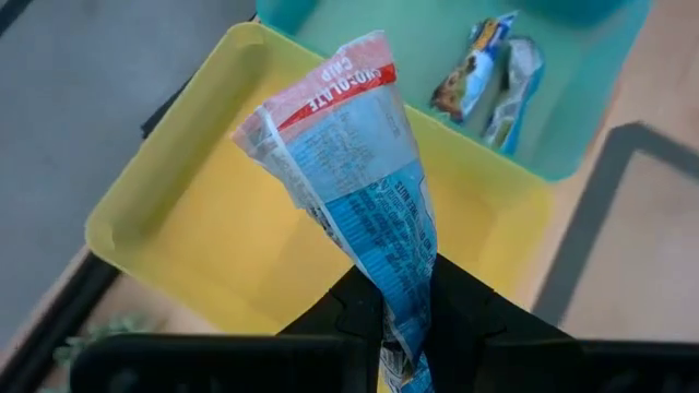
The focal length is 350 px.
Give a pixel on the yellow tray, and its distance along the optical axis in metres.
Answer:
(208, 228), 0.281 metres

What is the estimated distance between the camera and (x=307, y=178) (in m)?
0.07

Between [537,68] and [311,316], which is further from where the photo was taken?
[537,68]

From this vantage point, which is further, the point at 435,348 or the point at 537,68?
the point at 537,68

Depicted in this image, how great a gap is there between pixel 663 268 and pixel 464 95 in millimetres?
227

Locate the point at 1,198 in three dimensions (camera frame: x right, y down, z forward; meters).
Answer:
(-0.829, -0.005, 0.828)

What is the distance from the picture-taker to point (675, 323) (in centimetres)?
29.2

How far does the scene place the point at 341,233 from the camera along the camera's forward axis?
76 millimetres

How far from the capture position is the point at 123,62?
921 mm

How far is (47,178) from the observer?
2.792 ft

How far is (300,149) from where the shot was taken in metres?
0.07

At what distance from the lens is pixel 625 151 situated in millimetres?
322

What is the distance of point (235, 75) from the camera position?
11.00 inches

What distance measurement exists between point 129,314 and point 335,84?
28.1 centimetres

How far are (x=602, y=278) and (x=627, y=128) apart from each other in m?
0.14

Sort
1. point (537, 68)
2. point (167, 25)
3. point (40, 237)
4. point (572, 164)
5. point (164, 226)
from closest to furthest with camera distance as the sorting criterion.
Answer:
point (572, 164) < point (164, 226) < point (537, 68) < point (40, 237) < point (167, 25)

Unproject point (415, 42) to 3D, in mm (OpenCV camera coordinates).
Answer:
(59, -148, 329)

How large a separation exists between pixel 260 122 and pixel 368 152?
0.02 m
